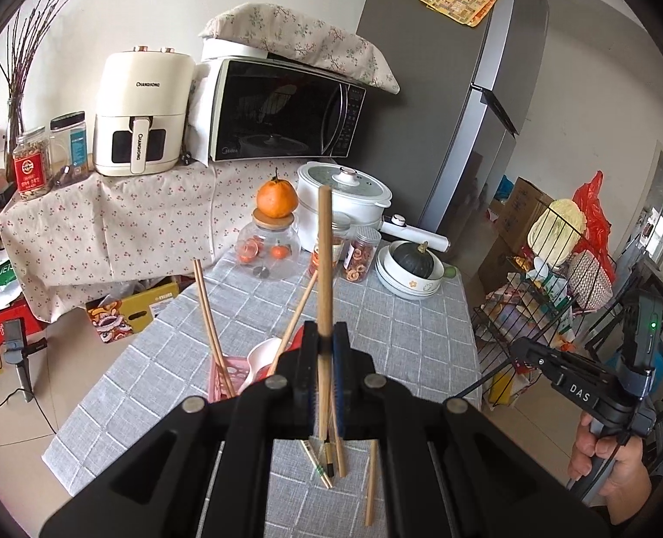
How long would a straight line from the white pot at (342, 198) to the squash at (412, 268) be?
0.212 metres.
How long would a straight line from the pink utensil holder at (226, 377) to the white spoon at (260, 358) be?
0.047 metres.
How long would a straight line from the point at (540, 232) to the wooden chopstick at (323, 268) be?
0.689 metres.
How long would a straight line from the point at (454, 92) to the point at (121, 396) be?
1.079 metres.
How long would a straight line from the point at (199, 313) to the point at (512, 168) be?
3.270 metres.
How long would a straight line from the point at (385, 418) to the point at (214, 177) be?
0.658 metres.
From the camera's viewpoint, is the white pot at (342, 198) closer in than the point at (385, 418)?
No.
